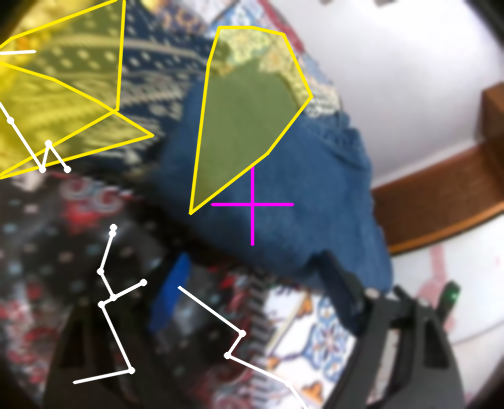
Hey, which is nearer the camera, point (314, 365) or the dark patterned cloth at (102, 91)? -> dark patterned cloth at (102, 91)
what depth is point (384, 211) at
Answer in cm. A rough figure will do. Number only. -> 179
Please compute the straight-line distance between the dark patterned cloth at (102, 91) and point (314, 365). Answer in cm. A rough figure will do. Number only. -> 28
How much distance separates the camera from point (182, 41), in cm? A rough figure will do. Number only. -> 18
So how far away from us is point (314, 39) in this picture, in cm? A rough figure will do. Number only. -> 87
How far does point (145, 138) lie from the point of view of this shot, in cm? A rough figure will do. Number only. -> 10
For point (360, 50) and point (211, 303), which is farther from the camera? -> point (360, 50)
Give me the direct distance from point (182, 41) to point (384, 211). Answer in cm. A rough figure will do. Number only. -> 224
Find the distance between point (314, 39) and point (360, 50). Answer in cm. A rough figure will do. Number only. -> 32
